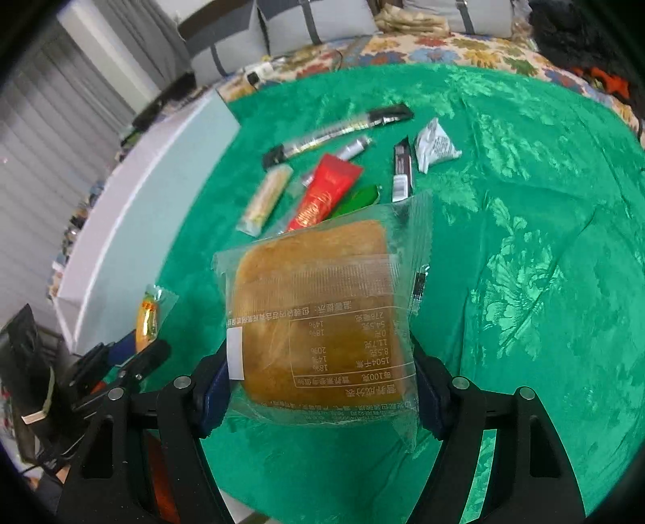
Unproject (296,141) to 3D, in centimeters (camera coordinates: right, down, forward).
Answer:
(-3.1, -17.2, 31.1)

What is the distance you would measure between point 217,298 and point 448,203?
0.832 ft

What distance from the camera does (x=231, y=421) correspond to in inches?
7.39

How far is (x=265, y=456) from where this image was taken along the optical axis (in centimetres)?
16.4

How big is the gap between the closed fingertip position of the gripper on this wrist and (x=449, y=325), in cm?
10.2

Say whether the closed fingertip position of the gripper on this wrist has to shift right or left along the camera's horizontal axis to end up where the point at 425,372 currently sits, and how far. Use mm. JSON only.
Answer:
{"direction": "right", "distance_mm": 36}

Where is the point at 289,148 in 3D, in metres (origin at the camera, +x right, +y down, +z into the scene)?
(-0.040, -0.162, 0.312)

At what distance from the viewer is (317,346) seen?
0.264ft

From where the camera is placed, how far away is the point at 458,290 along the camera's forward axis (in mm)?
172

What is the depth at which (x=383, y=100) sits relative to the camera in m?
0.315

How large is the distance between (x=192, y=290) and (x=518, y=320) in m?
0.332

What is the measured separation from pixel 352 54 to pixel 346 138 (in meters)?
0.682

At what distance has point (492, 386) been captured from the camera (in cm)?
13.1

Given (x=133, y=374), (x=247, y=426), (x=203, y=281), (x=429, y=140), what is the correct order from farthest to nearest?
1. (x=203, y=281)
2. (x=429, y=140)
3. (x=247, y=426)
4. (x=133, y=374)

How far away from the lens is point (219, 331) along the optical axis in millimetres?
233

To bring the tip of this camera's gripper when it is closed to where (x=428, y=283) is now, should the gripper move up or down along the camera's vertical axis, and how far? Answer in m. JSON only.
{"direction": "up", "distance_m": 0.023}

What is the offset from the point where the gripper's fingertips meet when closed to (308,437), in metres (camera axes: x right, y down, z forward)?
(-0.009, 0.097, 0.033)

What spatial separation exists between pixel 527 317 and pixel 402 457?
0.463 ft

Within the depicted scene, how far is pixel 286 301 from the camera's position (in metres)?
0.091

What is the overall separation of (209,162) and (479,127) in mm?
420

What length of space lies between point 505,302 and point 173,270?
1.247 feet

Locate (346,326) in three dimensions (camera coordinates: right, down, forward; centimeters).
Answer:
(0.9, 2.0, 8.0)

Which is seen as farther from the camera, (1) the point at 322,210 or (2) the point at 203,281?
(2) the point at 203,281

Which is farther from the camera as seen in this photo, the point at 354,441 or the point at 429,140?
the point at 429,140

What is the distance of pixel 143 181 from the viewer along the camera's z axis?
0.885 ft

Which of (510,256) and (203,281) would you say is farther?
(203,281)

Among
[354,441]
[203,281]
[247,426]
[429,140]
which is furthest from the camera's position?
[203,281]
